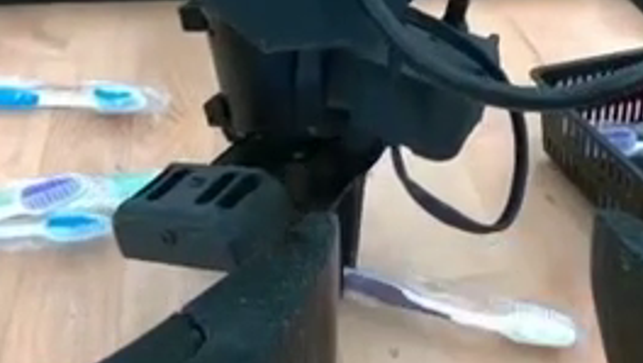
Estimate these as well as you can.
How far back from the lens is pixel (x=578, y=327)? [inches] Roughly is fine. 14
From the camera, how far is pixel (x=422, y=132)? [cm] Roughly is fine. 29
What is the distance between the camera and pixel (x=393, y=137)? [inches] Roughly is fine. 11
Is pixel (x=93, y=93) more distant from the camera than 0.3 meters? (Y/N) Y
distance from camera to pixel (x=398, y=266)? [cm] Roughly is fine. 39
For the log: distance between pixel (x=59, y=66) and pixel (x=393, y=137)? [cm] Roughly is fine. 31
